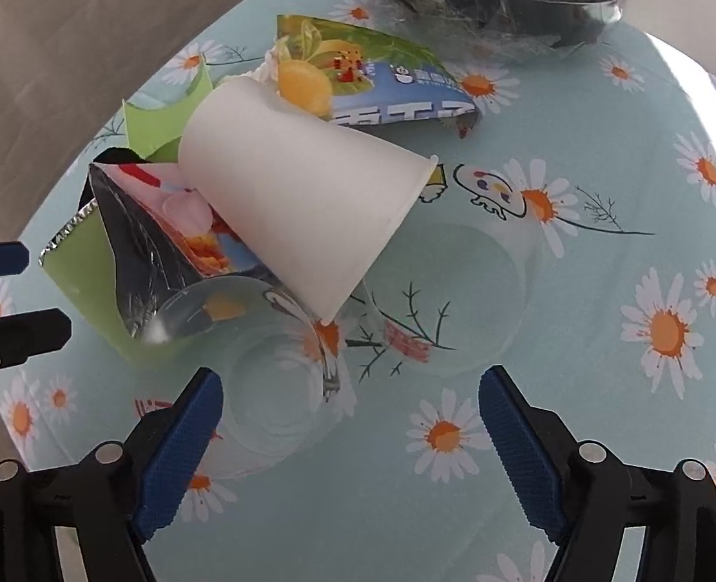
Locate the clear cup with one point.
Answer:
(275, 395)

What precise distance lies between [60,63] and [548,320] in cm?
59.3

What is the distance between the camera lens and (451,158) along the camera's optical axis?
0.218m

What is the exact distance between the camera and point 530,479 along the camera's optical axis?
77 millimetres

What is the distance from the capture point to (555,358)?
174 mm

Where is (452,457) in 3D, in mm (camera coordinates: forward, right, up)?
(168, 43, -77)

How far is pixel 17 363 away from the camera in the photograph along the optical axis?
10.8 centimetres

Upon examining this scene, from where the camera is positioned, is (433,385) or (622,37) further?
(622,37)

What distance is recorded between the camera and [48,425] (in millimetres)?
199

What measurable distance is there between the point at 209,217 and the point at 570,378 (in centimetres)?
18.1

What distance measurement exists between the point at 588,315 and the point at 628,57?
24.0cm

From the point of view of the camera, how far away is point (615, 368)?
6.57 inches

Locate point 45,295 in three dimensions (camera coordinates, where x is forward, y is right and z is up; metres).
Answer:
(0.234, -0.238, -0.007)

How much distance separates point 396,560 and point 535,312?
13.7 cm

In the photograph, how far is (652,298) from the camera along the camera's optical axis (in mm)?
174

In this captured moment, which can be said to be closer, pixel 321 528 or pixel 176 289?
pixel 176 289

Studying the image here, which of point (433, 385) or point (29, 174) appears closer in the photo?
point (433, 385)

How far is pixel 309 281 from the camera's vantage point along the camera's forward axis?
0.462 ft
